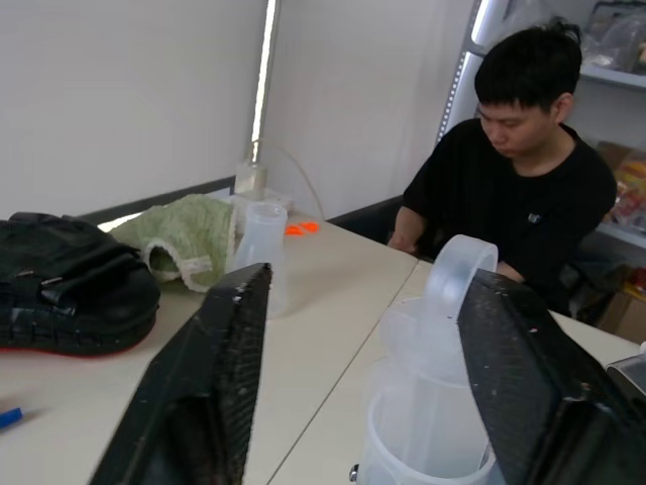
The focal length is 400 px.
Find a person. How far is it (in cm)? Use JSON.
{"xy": [524, 172], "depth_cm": 91.1}
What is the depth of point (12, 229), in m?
0.41
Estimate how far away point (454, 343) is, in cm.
9.9
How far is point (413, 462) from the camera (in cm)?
11.5
